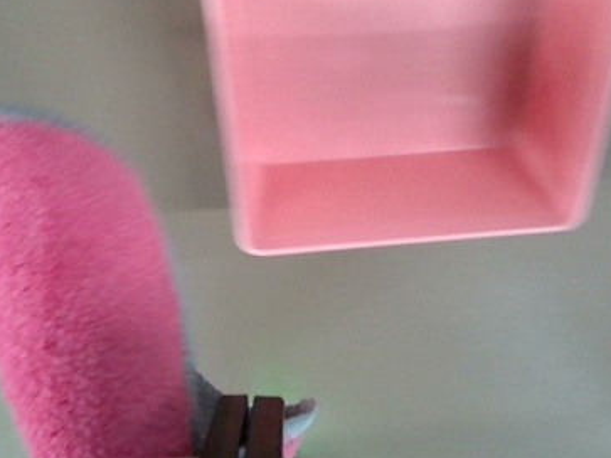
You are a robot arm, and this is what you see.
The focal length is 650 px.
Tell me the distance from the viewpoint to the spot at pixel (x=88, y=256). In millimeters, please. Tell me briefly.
About 179 millimeters from the camera.
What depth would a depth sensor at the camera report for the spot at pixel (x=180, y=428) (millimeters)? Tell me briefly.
I'd say 172 millimeters.
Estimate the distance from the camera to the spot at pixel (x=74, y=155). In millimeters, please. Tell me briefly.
Looks like 191 millimeters.
